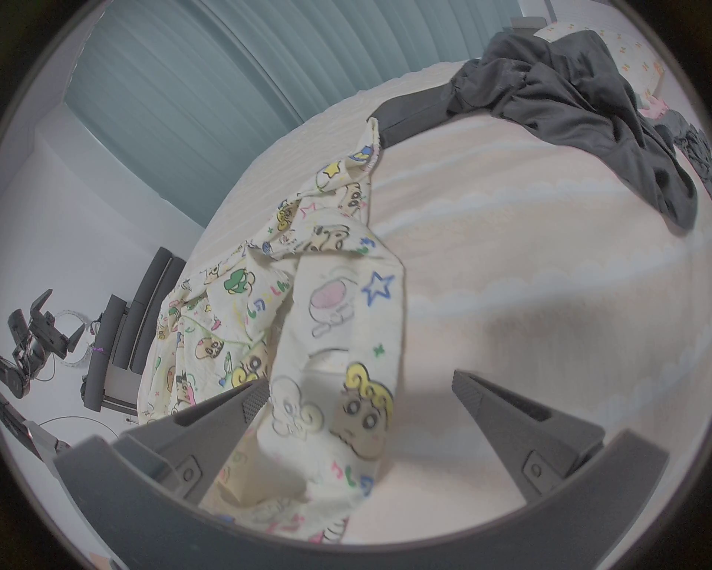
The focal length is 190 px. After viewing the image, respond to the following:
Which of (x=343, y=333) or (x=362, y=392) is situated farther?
(x=343, y=333)

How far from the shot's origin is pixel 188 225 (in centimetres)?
167.5

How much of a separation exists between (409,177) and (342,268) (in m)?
0.12

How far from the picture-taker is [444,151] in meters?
0.17

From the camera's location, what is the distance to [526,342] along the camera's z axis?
0.08 metres

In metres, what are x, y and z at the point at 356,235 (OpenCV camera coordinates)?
(0.001, -0.037, 0.142)

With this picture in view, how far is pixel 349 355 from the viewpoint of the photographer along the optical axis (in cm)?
11.6

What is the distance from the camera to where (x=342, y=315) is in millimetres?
134

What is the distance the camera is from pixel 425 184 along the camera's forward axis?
164 mm

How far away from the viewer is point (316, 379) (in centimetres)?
11.6

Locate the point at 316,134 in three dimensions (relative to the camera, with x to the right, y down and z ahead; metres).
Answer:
(-0.123, -0.477, 0.504)

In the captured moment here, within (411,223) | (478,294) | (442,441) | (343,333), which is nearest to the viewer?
(442,441)

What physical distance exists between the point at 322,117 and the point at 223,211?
1.899ft

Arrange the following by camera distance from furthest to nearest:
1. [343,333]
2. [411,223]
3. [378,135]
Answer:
[378,135], [411,223], [343,333]

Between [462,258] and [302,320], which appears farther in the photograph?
[302,320]

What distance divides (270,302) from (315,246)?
0.206 ft

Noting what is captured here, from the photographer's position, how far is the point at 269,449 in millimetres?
111

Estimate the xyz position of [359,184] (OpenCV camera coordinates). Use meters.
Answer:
(0.005, -0.113, 0.201)

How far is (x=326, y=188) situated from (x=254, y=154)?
1.56m

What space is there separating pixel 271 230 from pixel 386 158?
0.18 metres

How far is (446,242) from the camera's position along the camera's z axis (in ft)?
0.42

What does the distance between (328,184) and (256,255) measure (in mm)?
108

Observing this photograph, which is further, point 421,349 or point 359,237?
point 359,237
